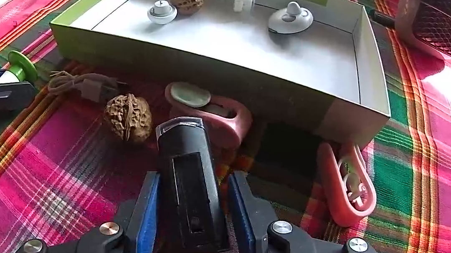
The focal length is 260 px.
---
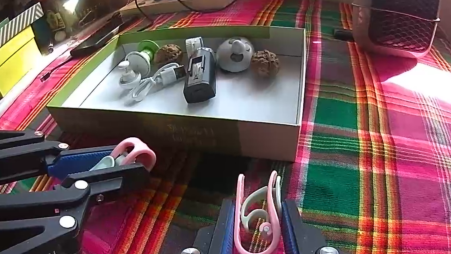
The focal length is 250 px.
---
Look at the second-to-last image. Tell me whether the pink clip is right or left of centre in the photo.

right

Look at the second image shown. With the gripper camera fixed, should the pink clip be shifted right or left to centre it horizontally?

right

